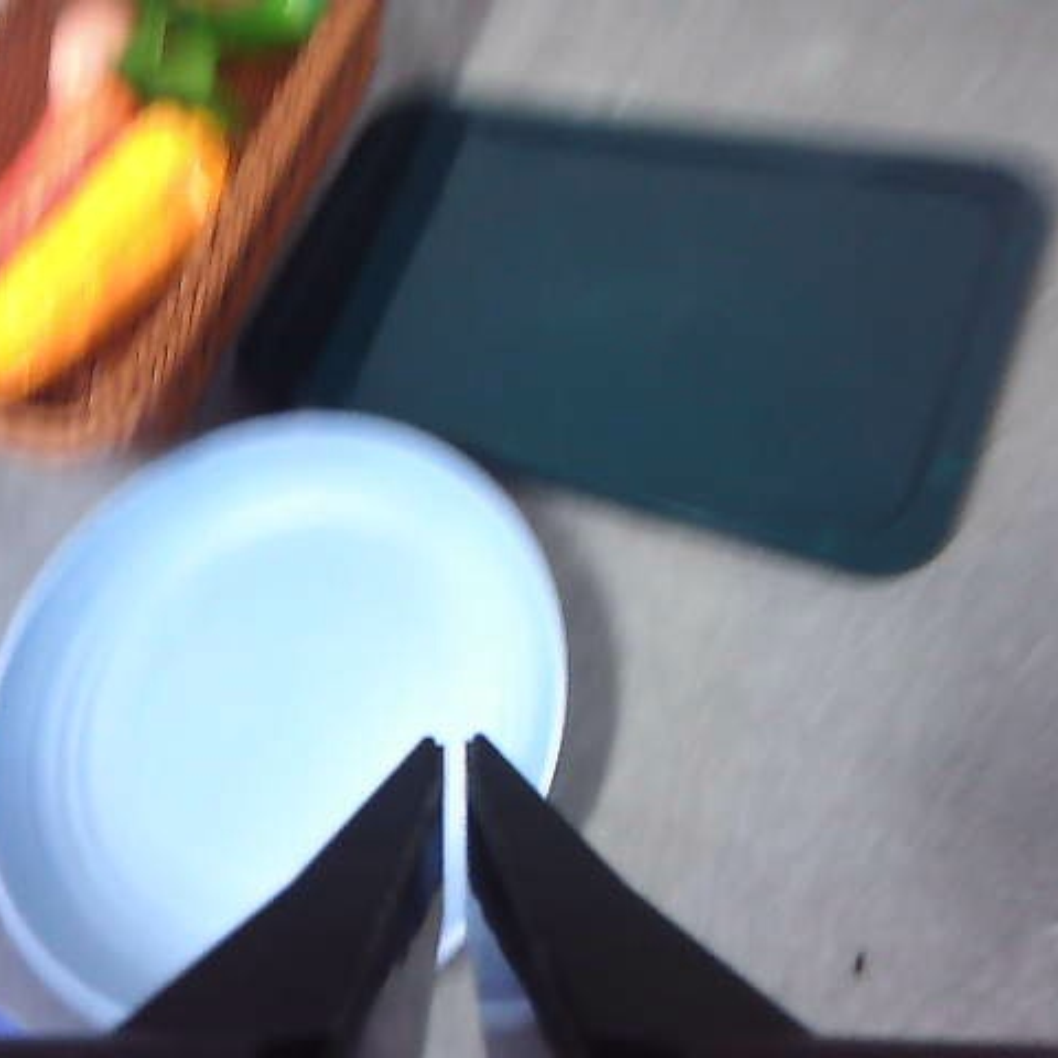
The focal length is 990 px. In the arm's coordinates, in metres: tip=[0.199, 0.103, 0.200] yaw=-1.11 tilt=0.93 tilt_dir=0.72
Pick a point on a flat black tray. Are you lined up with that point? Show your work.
Flat black tray: at (697, 331)
Going straight down, the gripper lands at: (662, 941)
Gap right in the picture ~ 0.033 m
Gap up in the picture ~ 0.192 m
Picture right, in the arm's axes = (cos(yaw), sin(yaw)) = (cos(-1.11), sin(-1.11)) = (0.445, -0.896)
Picture up, in the arm's axes = (-sin(yaw), cos(yaw)) = (0.896, 0.445)
Move = gap right * picture right + gap up * picture up = 0.033 * (0.445, -0.896) + 0.192 * (0.896, 0.445) = (0.187, 0.056) m
Goal = tip + move = (0.199, 0.103) + (0.187, 0.056) = (0.386, 0.159) m
Length of the move = sqrt(0.187**2 + 0.056**2) = 0.195 m
Lined up (within 0.02 m)? 0.195 >= 0.02, so no
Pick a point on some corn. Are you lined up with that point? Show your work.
Corn: at (102, 247)
Going straight down, the gripper lands at: (662, 941)
Gap right in the picture ~ -0.178 m
Gap up in the picture ~ 0.244 m
Picture right, in the arm's axes = (cos(yaw), sin(yaw)) = (cos(-1.11), sin(-1.11)) = (0.445, -0.896)
Picture up, in the arm's axes = (-sin(yaw), cos(yaw)) = (0.896, 0.445)
Move = gap right * picture right + gap up * picture up = -0.178 * (0.445, -0.896) + 0.244 * (0.896, 0.445) = (0.139, 0.268) m
Goal = tip + move = (0.199, 0.103) + (0.139, 0.268) = (0.338, 0.371) m
Length of the move = sqrt(0.139**2 + 0.268**2) = 0.302 m
Lined up (within 0.02 m)? 0.302 >= 0.02, so no
